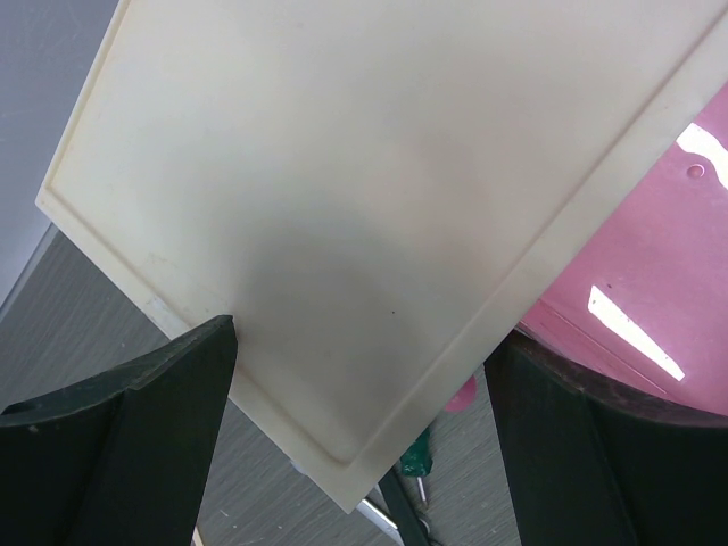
I want to know how far the surface at <567, 34> is from the surface at <178, 438>.
A) 192 millimeters
B) 132 millimeters
C) 90 millimeters
Answer:
B
Let me know the depth of the surface at <9, 418>.
A) 40 millimeters
B) 62 millimeters
C) 97 millimeters
D) 26 millimeters
Answer:
B
Could you figure out which of the surface at <216, 156> and the surface at <0, 254> is farther away?
A) the surface at <216, 156>
B) the surface at <0, 254>
Answer:
B
depth from camera for the surface at <567, 34>
A) 202 millimeters
B) 28 millimeters
C) 105 millimeters
D) 55 millimeters
Answer:
C
How far off is the surface at <647, 133> from whoever took this picture?
A) 64 millimeters
B) 100 millimeters
Answer:
B
How far off is the surface at <327, 182> from whoever took this picture?
A) 287 millimeters
B) 131 millimeters
Answer:
B
